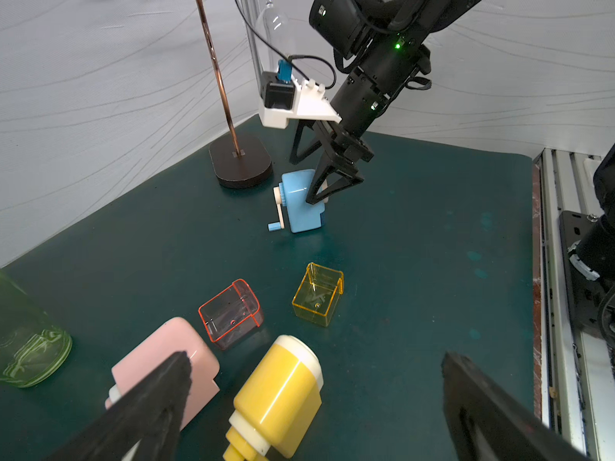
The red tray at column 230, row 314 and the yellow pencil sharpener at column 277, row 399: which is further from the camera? It's the red tray.
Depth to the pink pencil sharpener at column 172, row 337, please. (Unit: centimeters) That's 23 cm.
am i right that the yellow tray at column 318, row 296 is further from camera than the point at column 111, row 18 No
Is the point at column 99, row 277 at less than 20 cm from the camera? No
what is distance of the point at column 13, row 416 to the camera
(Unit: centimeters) Roughly 28 cm from the viewpoint.
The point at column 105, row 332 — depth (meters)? That's 0.33 m.
